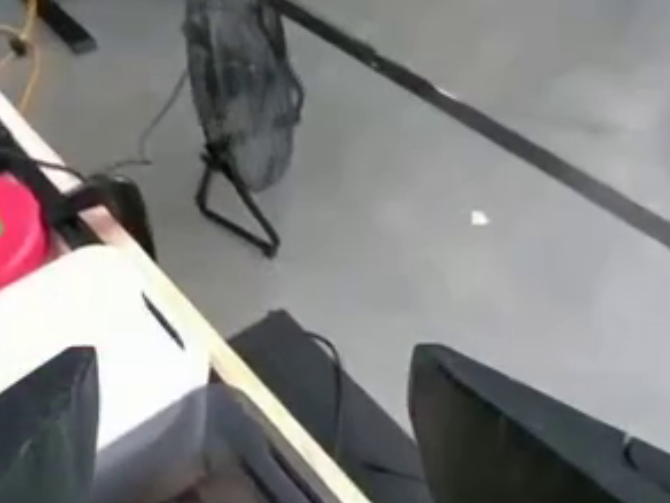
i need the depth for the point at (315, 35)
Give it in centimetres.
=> Roughly 257.1 cm.
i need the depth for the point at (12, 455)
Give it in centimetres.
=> Roughly 6.6 cm.
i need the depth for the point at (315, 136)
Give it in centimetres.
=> Roughly 215.0 cm.
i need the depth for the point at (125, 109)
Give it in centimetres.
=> Roughly 225.1 cm.
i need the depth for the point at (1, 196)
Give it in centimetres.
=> Roughly 59.1 cm.
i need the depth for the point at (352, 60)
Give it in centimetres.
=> Roughly 244.9 cm.
